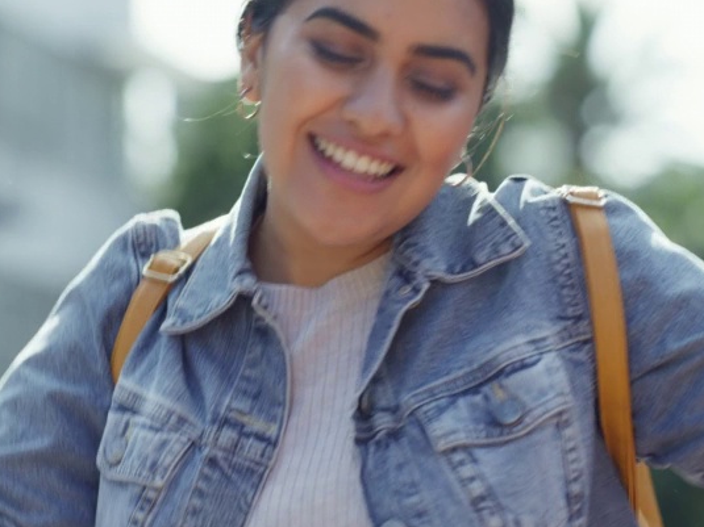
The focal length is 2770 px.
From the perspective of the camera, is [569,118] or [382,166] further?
[569,118]

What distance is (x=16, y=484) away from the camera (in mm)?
3026

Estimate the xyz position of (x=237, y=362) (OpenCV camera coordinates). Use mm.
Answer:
(-123, 106, 2969)

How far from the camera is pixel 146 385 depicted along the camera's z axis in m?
2.98

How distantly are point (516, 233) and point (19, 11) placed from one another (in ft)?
117

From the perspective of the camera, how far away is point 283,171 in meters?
2.96

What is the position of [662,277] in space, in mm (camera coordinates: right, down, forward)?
(318, 15, 2840)

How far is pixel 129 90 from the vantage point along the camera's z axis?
4203cm

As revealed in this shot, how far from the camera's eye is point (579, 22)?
132ft

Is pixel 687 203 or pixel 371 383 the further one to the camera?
pixel 687 203

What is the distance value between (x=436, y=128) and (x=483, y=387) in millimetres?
273

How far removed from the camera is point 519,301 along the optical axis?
2882 mm

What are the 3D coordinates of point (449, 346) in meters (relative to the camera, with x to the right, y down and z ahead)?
(0.10, 0.09, 2.89)

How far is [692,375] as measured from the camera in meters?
2.80

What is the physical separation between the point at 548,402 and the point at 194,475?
1.23 feet

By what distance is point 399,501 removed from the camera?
9.01 feet

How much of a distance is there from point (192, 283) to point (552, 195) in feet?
1.34

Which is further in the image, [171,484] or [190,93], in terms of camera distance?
[190,93]

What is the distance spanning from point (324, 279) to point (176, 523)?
1.17 feet

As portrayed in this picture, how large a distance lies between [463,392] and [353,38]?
0.39m

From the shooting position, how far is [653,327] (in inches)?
111
